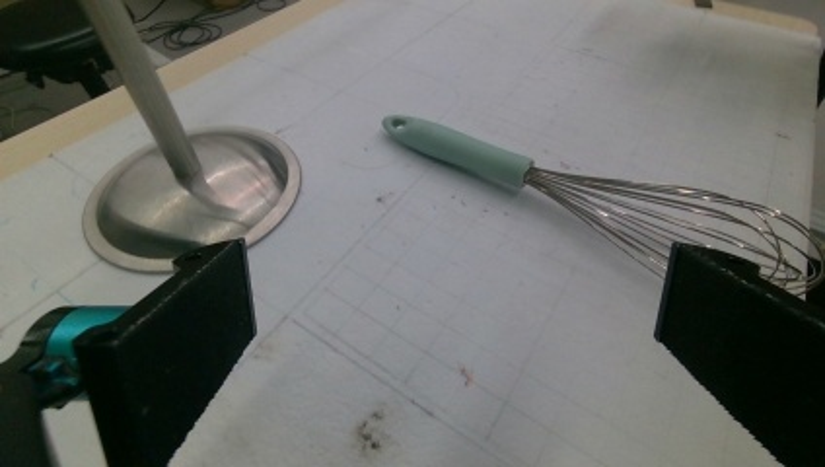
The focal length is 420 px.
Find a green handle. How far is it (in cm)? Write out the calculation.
Location: (497, 164)
Edges: (451, 161), (462, 132)
Apparent size = sqrt((462 - 451)**2 + (161 - 132)**2) = 31 px
Actual size ~ 2.3 cm
Depth = focal length * actual size / apparent size = 420 * 2.3 / 31 = 31.2 cm
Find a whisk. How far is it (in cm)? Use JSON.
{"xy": [645, 216], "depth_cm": 29.6}
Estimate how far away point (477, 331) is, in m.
0.236
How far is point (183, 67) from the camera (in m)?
0.423
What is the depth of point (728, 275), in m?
0.075
